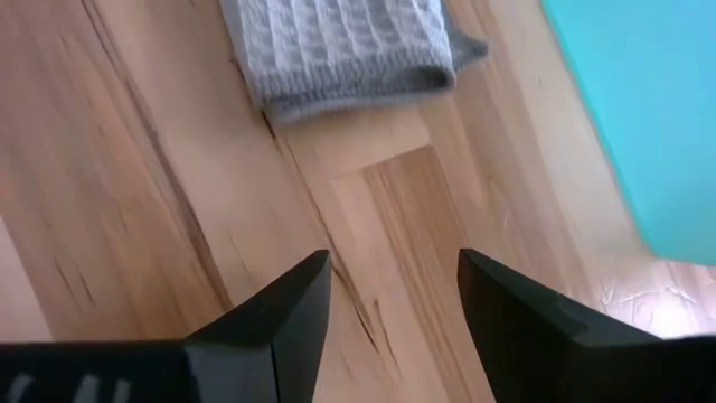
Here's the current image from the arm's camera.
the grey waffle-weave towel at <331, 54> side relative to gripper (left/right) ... left
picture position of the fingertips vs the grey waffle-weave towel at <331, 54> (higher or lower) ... lower
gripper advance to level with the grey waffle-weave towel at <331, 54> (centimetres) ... 3.4
